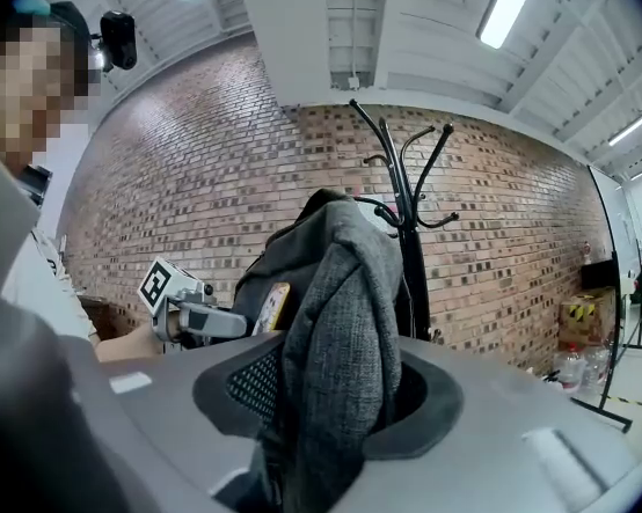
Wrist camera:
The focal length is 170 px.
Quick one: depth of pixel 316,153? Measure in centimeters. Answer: The camera is 95.1 centimeters from pixel 316,153.
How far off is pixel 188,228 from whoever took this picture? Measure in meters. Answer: Estimated at 0.964 meters.
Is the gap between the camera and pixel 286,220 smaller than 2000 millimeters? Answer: Yep.
